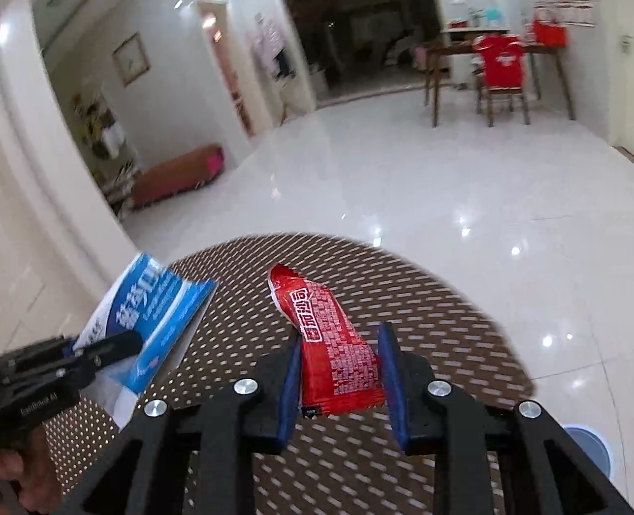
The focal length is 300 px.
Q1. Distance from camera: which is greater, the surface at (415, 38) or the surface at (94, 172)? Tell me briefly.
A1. The surface at (415, 38) is the farther one.

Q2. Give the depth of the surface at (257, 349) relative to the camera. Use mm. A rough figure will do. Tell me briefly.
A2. Maybe 249 millimeters.

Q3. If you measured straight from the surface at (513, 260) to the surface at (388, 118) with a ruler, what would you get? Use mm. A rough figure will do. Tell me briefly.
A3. Estimated: 2284 millimeters.

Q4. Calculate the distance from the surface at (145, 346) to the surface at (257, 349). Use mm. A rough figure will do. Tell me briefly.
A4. My estimate is 98 millimeters.

